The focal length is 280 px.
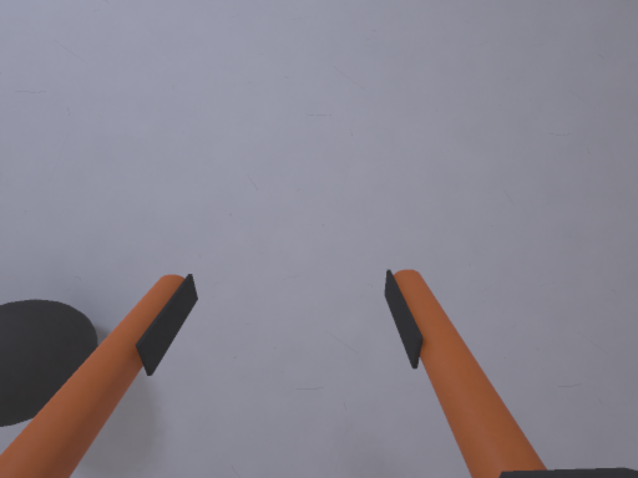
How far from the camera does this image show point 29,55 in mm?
206

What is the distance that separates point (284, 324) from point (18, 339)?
0.472 ft

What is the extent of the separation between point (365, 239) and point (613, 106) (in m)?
0.261

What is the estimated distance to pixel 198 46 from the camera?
218mm

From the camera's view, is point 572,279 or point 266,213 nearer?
point 266,213

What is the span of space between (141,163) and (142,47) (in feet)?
0.300

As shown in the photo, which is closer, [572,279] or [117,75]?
[117,75]

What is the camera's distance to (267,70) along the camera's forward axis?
222 millimetres

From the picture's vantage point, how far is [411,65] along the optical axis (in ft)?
0.771

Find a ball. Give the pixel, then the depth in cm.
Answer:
[39, 354], 14.3 cm

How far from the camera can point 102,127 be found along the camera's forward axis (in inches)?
8.14

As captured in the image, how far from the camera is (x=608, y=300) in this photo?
0.236m

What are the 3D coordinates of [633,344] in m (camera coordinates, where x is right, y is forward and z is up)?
(0.266, 0.235, -0.089)

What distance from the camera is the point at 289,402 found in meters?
0.205

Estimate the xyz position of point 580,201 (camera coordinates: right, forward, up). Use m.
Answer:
(0.226, 0.240, 0.033)

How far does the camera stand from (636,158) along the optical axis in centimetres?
24.9

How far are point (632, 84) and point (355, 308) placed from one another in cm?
32.7
